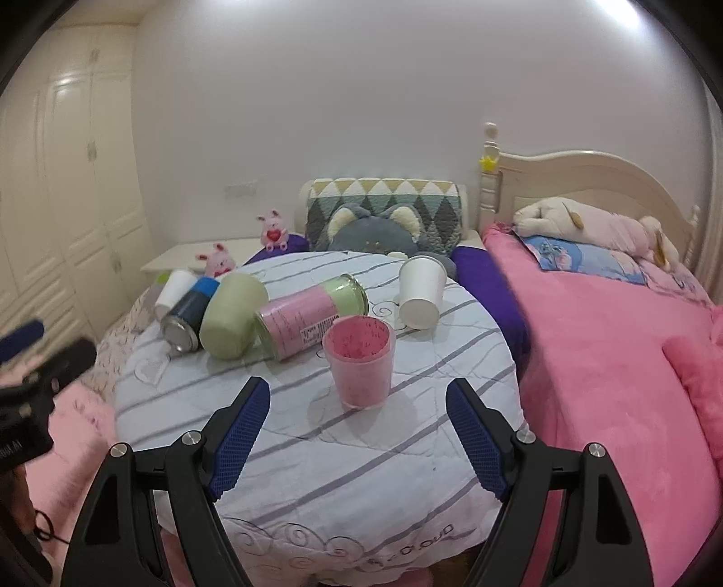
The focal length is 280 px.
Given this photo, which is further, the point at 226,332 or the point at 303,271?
the point at 303,271

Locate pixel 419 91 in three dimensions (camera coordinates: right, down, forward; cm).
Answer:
(27.1, -94.3, 91.6)

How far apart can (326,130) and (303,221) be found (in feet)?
1.520

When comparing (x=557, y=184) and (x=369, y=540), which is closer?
(x=369, y=540)

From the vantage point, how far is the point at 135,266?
1536 millimetres

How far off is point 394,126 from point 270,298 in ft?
3.410

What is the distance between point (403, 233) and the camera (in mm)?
984

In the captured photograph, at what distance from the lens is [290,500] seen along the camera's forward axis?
0.173 meters

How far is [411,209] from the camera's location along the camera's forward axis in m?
1.003

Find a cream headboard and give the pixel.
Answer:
(587, 176)

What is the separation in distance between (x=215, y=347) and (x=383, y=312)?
229 mm

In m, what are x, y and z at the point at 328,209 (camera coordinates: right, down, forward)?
(-0.119, -0.418, 1.115)

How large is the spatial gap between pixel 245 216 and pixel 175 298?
1249 mm

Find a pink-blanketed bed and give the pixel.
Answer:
(610, 325)

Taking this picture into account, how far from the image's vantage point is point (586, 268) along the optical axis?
2.571ft

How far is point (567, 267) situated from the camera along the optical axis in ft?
2.599

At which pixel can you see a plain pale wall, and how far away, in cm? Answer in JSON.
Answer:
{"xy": [361, 113], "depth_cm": 102.7}

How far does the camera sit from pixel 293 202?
134.0 centimetres

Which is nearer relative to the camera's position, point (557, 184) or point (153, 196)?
point (557, 184)

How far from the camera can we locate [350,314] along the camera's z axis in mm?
334
